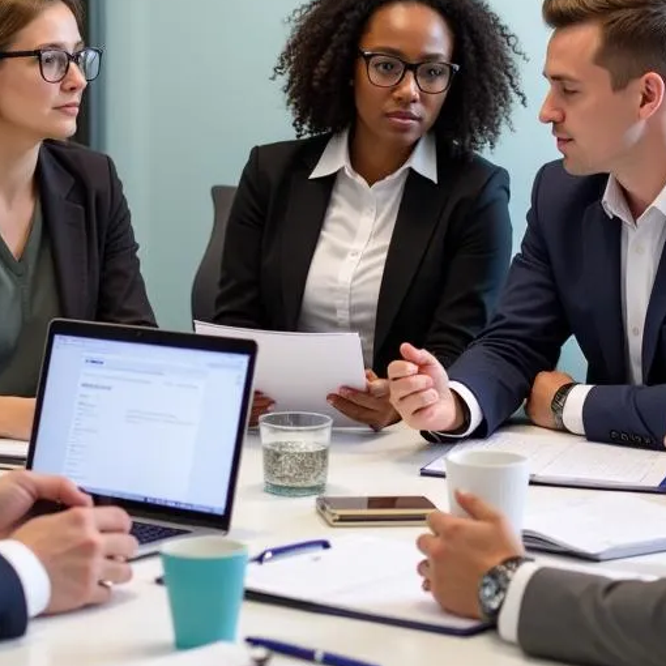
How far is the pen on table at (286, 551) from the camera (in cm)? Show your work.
Endpoints: (250, 558), (329, 540)
Real size ≈ 9.2 cm
Size in the image = sqrt((329 - 250)^2 + (558 - 540)^2) = 81 px
Focal length ≈ 1860 px
Distance from the camera = focal length * real size / size in the image = 1860 * 9.2 / 81 = 211.3 cm
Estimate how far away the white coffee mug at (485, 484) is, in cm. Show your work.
Endpoints: (514, 452), (514, 534)
Real size ≈ 9.0 cm
Size in the image = 534 - 452 = 82 px
Distance from the camera = focal length * real size / size in the image = 1860 * 9.0 / 82 = 204.1 cm
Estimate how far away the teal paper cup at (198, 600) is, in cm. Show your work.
Endpoints: (205, 535), (205, 646)
Real size ≈ 10.4 cm
Size in the image = 646 - 535 = 111 px
Distance from the camera = focal length * real size / size in the image = 1860 * 10.4 / 111 = 174.3 cm
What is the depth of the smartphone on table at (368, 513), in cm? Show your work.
Endpoints: (317, 512), (436, 509)
Real size ≈ 14.3 cm
Size in the image = sqrt((436 - 317)^2 + (512 - 509)^2) = 119 px
Distance from the camera = focal length * real size / size in the image = 1860 * 14.3 / 119 = 223.5 cm
